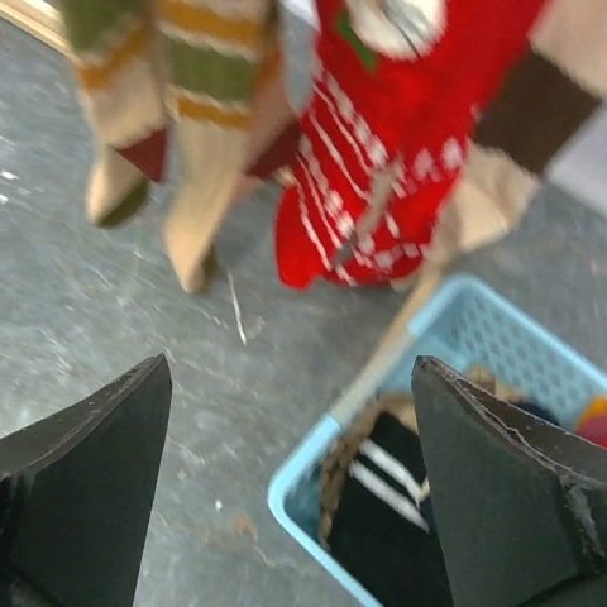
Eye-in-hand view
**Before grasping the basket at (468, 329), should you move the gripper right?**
Yes

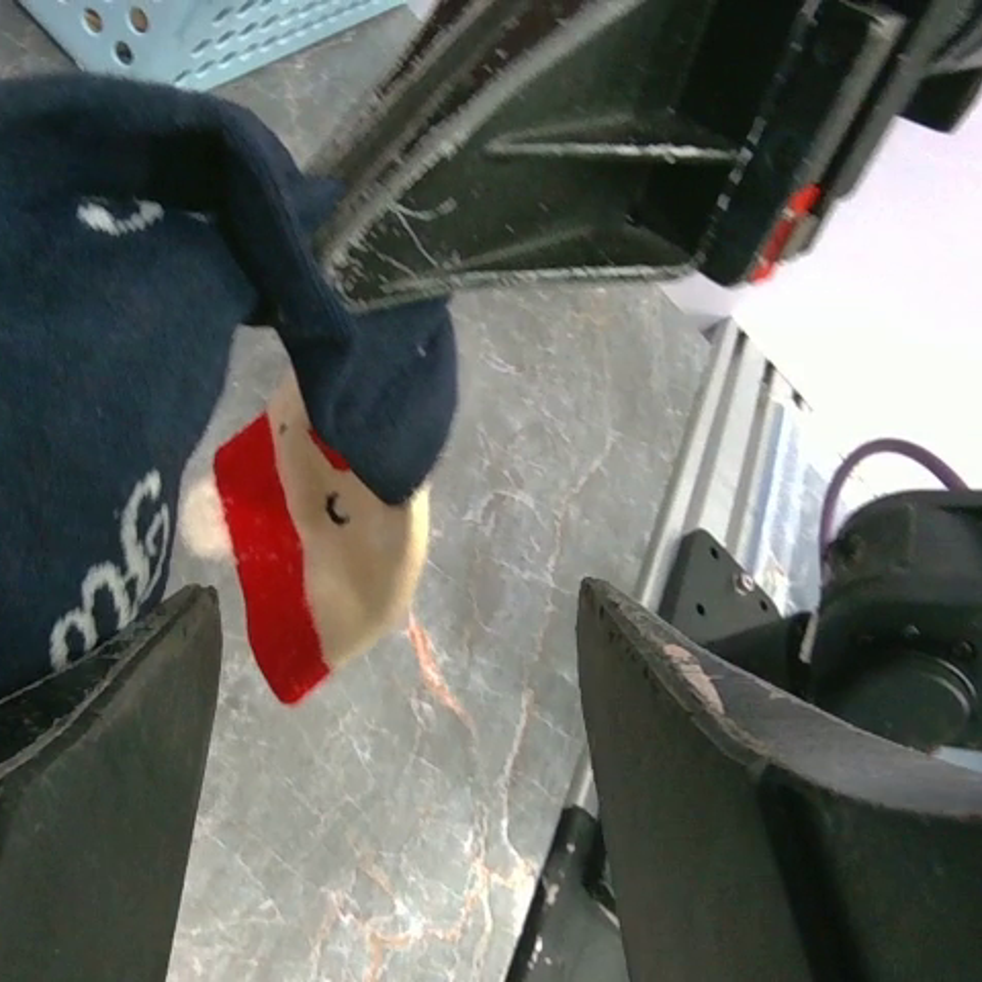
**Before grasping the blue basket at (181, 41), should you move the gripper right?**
No

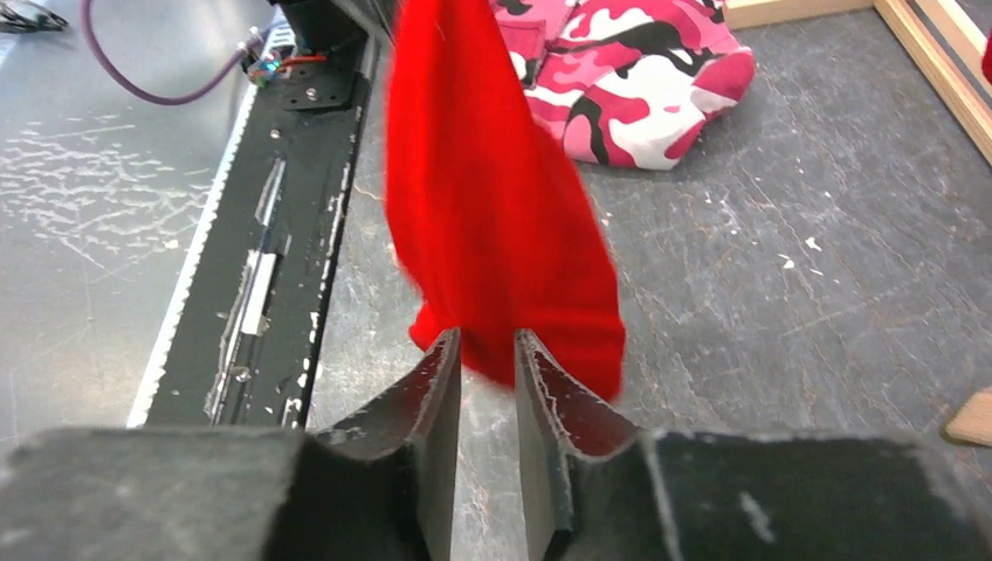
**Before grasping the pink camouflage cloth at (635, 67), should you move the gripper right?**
Yes

